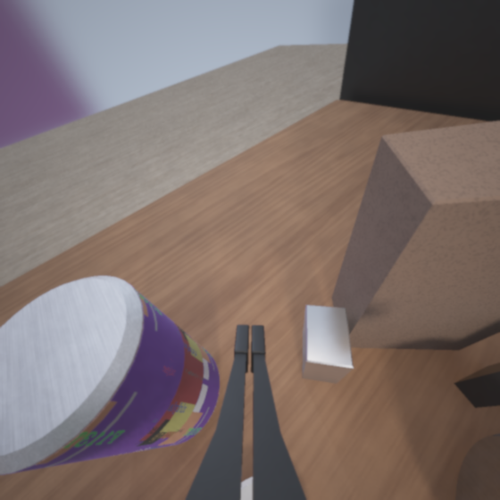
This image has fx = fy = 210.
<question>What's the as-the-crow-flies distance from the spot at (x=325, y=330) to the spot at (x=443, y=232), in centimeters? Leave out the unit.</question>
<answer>8.2</answer>
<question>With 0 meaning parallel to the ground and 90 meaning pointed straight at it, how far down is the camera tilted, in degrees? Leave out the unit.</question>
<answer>50</answer>
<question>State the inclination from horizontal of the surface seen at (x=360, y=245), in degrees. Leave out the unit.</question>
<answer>90</answer>
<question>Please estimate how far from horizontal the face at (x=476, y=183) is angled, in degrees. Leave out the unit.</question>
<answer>0</answer>
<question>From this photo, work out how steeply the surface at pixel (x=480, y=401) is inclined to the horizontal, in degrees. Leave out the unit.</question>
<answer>90</answer>
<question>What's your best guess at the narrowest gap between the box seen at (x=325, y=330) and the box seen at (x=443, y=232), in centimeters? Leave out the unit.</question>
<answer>0.5</answer>
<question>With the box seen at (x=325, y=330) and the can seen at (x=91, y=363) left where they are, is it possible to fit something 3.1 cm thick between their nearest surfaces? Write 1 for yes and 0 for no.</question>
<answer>1</answer>
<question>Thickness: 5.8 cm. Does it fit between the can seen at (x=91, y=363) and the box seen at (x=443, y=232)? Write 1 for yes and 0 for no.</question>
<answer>1</answer>
